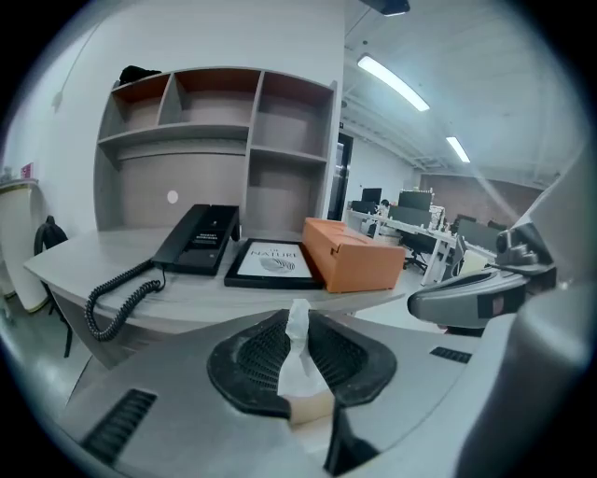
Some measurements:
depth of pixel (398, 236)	247.8 centimeters
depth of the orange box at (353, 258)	20.9 centimeters
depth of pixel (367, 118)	221.6 centimeters
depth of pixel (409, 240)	226.5 centimeters
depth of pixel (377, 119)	205.7 centimeters
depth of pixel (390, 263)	22.6 centimeters
